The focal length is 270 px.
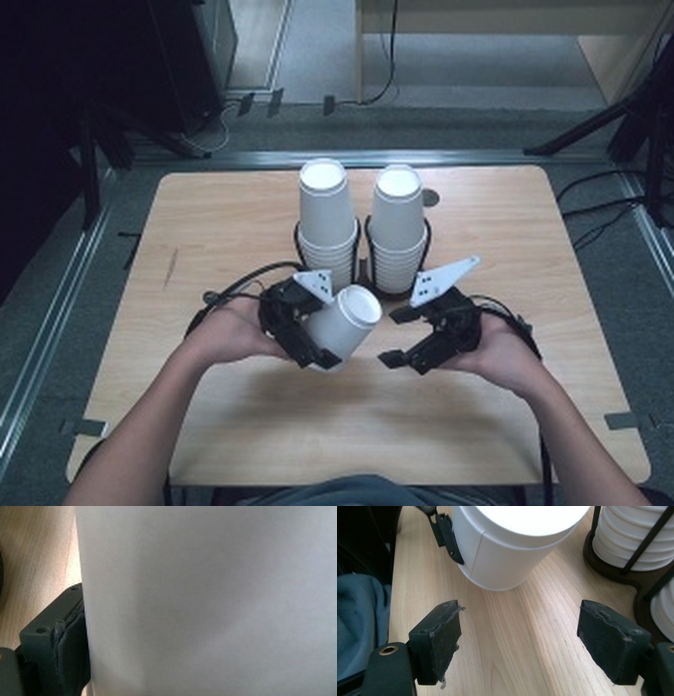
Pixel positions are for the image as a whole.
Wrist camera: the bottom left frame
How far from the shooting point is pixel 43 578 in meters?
0.17

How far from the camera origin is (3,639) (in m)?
0.16

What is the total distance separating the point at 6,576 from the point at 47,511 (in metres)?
0.05

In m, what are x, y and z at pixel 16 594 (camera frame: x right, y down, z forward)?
(-0.091, -0.004, 0.165)

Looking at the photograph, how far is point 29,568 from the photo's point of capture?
0.17 meters

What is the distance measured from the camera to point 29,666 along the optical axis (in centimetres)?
6.1

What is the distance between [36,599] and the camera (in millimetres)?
166

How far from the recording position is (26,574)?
0.551ft

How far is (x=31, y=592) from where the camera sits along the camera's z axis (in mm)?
166

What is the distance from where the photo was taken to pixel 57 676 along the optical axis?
0.06 metres

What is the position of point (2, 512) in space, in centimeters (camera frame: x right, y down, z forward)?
(-10.6, -5.6, 17.3)

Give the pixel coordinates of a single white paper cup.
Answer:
(239, 584)

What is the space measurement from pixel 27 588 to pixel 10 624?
2.3cm

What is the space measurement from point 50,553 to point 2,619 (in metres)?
0.05
